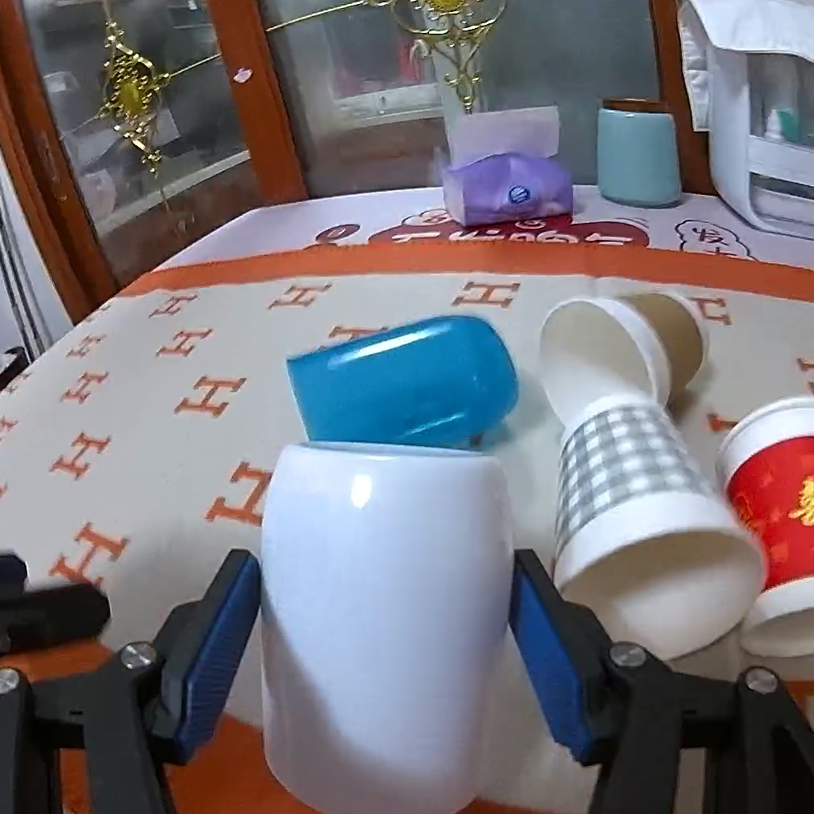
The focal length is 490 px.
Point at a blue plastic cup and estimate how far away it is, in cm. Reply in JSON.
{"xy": [402, 378], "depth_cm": 21.7}
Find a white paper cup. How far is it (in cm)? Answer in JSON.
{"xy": [601, 351], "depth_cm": 20.6}
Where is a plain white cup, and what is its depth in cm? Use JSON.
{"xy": [383, 623], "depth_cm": 9.3}
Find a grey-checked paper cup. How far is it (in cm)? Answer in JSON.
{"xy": [644, 519], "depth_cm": 11.5}
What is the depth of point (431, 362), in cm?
21.9
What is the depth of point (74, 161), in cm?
93.2
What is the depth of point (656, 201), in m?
0.480
